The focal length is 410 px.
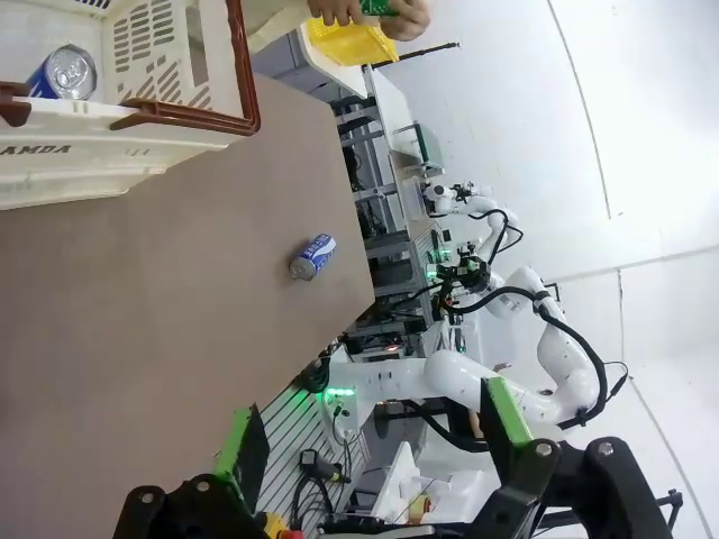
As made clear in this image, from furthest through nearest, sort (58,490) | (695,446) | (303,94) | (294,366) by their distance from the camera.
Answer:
(695,446)
(303,94)
(294,366)
(58,490)

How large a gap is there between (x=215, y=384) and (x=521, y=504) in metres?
0.509

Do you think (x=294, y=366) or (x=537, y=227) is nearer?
(x=294, y=366)

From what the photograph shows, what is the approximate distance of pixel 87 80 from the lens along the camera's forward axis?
235mm

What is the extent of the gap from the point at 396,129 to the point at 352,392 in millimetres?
2174

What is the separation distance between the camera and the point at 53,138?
0.601 feet

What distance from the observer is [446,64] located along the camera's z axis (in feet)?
13.520

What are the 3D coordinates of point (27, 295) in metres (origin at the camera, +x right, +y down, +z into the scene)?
(-0.310, 0.018, 0.288)

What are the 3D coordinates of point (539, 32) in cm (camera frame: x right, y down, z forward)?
(200.7, -274.9, 370.7)

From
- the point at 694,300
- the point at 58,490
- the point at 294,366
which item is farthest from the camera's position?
the point at 694,300

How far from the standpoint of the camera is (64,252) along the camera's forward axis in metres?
0.334

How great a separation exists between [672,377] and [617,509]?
5270 mm

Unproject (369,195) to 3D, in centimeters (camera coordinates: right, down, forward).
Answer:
(5.3, -55.9, 280.4)

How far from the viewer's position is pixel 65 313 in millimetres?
327

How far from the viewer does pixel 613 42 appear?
3.458m

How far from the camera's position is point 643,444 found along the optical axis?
2998 millimetres

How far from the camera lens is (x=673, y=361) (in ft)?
13.152

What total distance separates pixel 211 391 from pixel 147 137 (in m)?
0.364

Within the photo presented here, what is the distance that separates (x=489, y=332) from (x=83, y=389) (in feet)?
9.172

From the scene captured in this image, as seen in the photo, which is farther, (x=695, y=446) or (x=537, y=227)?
(x=537, y=227)

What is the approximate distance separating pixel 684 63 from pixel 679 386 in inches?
149.43

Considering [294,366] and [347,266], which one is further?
[347,266]

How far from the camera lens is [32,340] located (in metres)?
0.284
